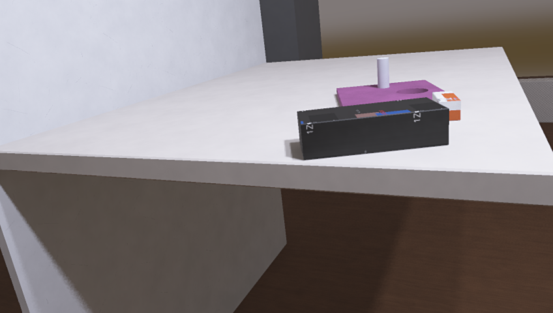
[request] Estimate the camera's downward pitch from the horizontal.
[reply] 18°.
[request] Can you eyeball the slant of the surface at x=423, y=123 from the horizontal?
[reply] 90°.
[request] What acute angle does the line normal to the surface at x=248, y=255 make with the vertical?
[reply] 90°.
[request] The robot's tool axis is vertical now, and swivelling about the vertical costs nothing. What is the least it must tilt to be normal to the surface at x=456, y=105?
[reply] 90°.
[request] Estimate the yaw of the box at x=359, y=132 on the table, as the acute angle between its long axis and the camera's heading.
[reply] 89°.
